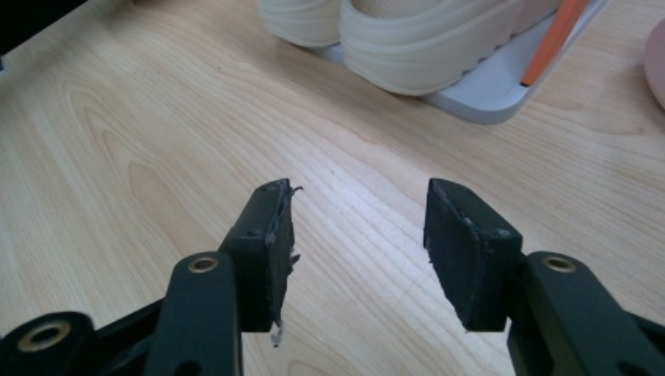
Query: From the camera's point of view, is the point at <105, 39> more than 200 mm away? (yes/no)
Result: Yes.
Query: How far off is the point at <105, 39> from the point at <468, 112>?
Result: About 400 mm.
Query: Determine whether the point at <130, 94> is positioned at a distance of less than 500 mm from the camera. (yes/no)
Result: Yes.
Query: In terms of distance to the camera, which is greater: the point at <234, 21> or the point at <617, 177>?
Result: The point at <234, 21>.
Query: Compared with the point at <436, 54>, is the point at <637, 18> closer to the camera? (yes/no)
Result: No.
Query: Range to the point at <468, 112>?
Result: About 217 mm.
